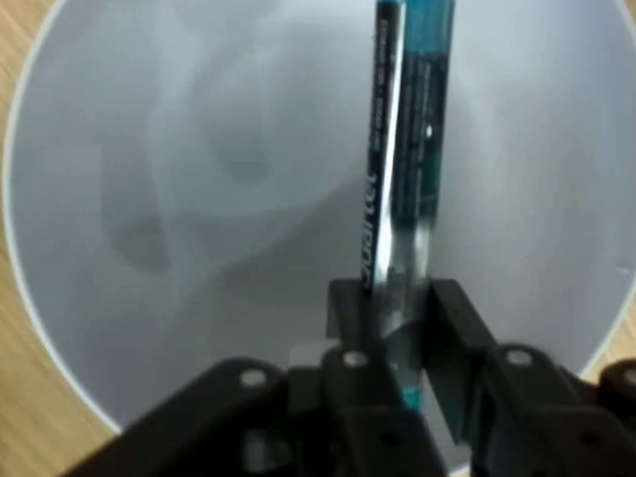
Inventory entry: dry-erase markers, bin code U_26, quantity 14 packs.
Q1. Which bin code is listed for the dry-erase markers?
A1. The bin code listed is U_26.

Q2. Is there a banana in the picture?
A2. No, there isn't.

Q3. how far away is the bowl near x=101, y=120 from the camera in this shot
In meters, please. No need to be exact.
A3. 0.20

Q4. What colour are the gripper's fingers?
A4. Black

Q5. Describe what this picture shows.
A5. A black gripper holds a Quartet marker with teal ends above a round, pale bowl on a wooden surface.

